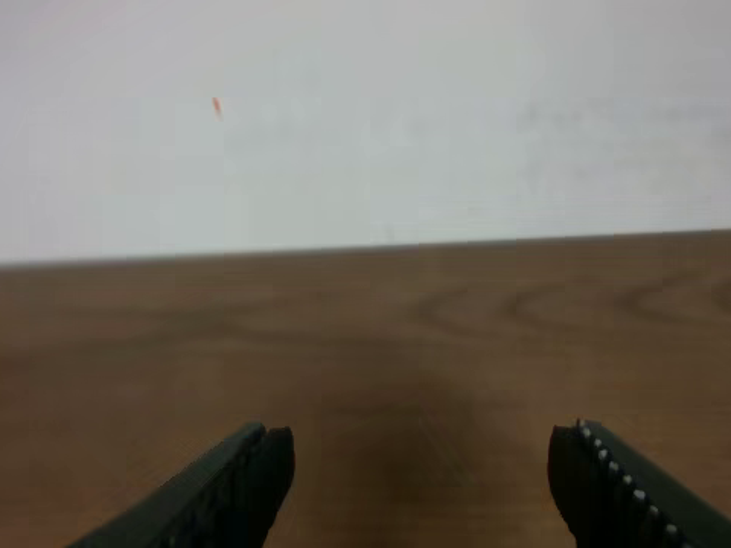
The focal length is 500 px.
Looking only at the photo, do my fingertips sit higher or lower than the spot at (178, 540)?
Higher
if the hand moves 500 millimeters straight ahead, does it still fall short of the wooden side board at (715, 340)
No
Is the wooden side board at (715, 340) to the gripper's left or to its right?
Right
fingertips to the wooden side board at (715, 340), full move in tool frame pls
264 millimeters to the right, then 177 millimeters down, then 304 millimeters forward
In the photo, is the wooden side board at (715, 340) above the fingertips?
Yes
